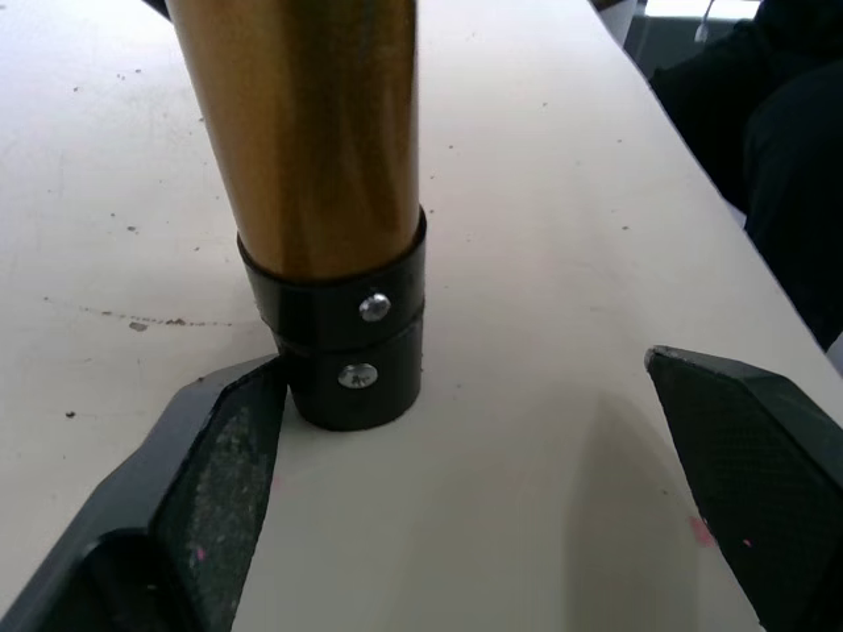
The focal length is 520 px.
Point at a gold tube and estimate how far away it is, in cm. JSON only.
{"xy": [306, 82], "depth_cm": 5.8}
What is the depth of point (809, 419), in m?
0.066
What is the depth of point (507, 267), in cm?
13.5
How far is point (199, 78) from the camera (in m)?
0.064
